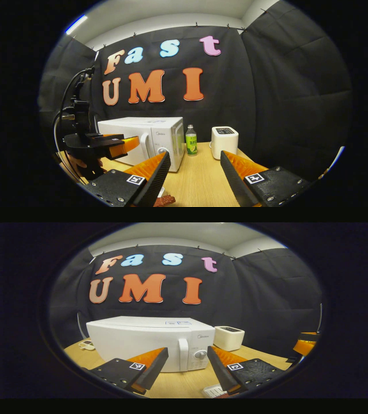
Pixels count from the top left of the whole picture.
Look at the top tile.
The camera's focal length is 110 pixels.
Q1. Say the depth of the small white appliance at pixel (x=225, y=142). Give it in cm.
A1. Estimated at 42.5 cm.

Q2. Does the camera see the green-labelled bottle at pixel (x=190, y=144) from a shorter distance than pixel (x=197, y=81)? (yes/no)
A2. Yes.

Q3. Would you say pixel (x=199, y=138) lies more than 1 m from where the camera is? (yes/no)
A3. No.

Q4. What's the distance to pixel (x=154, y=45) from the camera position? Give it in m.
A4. Pixel (x=154, y=45) sits about 0.865 m away.

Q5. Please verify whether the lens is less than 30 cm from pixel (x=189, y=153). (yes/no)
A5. No.

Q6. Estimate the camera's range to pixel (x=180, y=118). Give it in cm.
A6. Roughly 56.3 cm from the viewpoint.

